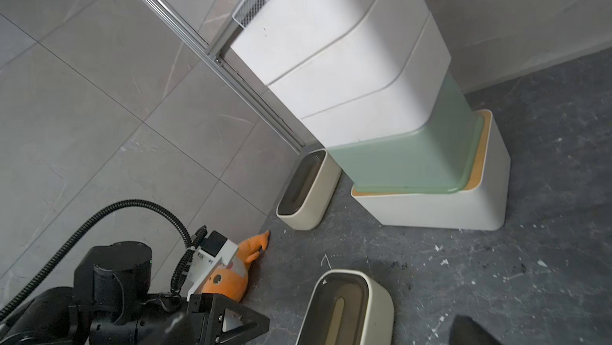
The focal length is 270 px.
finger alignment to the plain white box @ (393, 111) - 0.067 m right and 0.021 m up.
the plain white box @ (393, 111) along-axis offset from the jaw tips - 0.211 m.
